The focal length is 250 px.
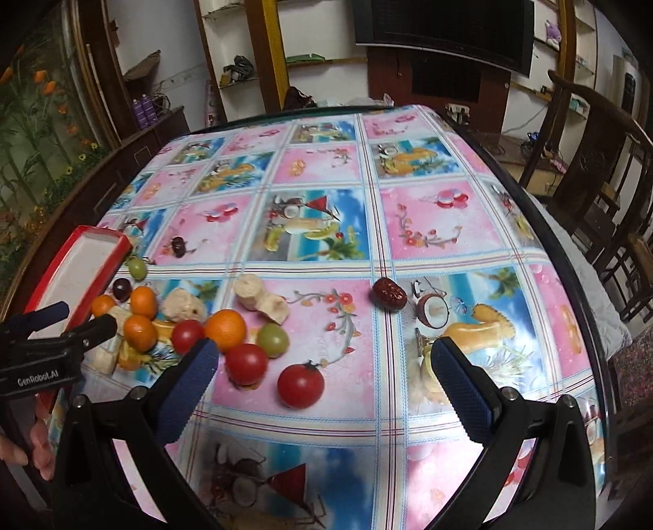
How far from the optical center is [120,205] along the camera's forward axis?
375 millimetres

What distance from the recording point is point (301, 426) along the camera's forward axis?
5.93 inches

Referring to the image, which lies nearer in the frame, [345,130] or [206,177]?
[206,177]

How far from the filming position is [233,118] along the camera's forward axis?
1.30 m

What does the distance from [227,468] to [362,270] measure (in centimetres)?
20.6

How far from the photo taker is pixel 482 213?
246 mm

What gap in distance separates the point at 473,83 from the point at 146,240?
190.2 centimetres

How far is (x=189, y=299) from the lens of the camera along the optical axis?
0.20 metres

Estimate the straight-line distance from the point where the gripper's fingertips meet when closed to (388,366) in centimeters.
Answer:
7.4

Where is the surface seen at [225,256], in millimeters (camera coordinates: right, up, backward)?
(-108, 13, -261)

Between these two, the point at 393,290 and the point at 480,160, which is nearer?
the point at 393,290

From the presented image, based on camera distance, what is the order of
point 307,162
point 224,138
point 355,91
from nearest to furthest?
1. point 307,162
2. point 224,138
3. point 355,91

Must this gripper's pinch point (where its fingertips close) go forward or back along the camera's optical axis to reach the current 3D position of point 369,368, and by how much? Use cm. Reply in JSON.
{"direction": "forward", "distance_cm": 4.5}

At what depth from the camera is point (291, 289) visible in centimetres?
22.6

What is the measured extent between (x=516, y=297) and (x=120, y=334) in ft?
1.27

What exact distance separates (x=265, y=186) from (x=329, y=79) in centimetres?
136.7

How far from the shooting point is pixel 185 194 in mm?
363

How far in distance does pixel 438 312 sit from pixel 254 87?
1616 mm

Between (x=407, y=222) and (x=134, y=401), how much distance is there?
27.4cm

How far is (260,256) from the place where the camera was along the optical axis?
0.26 meters

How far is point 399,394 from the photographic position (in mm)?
158

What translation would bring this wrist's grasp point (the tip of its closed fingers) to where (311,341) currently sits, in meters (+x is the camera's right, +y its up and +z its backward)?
(-0.011, -0.021, -0.064)

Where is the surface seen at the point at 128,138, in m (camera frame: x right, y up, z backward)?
(-1.191, 0.795, -1.024)

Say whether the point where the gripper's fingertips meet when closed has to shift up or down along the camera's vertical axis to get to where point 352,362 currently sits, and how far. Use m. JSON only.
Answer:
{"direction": "down", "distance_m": 0.034}

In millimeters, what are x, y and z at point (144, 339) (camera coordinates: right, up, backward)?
(-163, -64, -179)

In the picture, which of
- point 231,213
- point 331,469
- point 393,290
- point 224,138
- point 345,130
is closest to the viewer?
point 331,469

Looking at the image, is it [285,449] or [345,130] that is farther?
[345,130]
